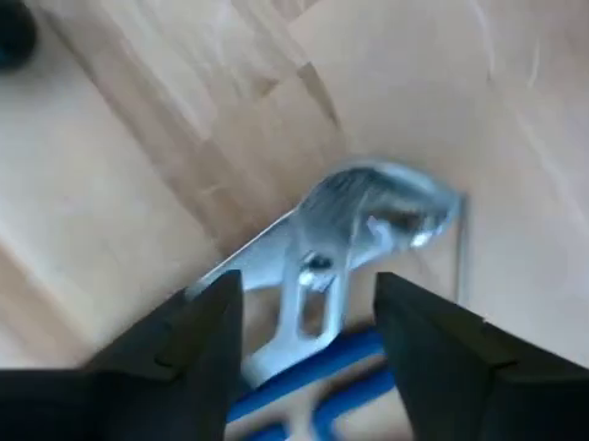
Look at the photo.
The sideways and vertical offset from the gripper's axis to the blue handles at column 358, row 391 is 22 mm right and 57 mm down.
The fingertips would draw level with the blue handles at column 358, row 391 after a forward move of 23 mm.
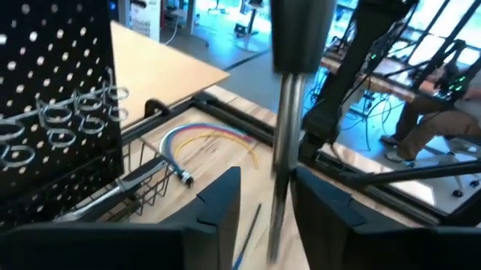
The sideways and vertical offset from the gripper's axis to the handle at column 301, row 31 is 10 mm right and 61 mm up.
